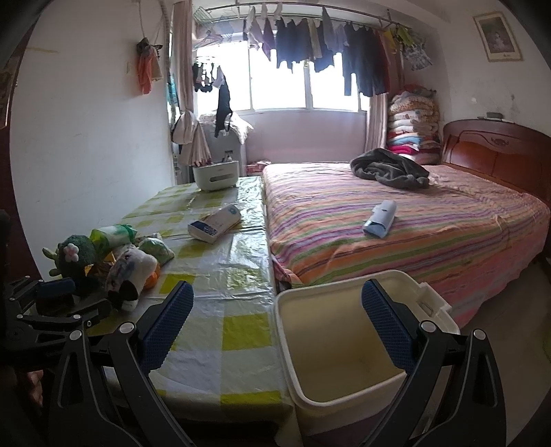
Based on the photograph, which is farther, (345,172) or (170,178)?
(170,178)

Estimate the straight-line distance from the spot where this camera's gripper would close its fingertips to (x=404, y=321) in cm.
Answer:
7.9

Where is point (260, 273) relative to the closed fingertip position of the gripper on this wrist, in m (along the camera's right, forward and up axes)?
(-0.028, 0.204, -0.042)

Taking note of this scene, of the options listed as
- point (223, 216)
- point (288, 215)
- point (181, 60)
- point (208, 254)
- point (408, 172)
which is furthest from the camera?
point (181, 60)

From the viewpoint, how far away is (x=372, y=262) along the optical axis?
371 mm

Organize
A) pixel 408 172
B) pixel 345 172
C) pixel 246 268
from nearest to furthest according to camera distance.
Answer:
pixel 246 268 < pixel 408 172 < pixel 345 172

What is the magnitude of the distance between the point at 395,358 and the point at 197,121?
203.4cm

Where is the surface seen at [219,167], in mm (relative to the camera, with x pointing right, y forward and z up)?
(-251, 875, 250)

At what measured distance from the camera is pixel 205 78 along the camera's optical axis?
154.3 cm

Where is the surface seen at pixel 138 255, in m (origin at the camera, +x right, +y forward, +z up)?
(-0.205, 0.265, -0.045)

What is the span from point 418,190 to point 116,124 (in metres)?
1.525

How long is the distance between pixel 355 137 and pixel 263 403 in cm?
312.9

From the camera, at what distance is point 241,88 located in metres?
2.355

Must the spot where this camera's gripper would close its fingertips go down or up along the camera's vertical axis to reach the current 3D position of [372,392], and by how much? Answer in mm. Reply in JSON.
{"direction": "down", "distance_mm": 113}

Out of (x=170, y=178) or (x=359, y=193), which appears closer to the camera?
(x=359, y=193)

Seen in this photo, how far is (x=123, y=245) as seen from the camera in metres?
0.354

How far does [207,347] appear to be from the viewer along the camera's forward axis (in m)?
0.200

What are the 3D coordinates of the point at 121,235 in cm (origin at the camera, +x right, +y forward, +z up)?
(-31.6, 34.5, -2.1)

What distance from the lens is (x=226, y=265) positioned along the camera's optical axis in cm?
36.1

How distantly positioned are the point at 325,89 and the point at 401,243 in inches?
112.28

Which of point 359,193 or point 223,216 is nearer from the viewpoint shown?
point 223,216

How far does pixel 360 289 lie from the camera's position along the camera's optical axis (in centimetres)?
28.6

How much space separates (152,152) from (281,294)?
1443 millimetres

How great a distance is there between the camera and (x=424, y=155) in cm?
193.8

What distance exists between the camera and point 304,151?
2.740m

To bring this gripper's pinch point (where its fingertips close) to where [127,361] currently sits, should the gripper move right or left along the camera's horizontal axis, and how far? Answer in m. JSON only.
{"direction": "left", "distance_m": 0.049}

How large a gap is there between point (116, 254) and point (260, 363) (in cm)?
34.2
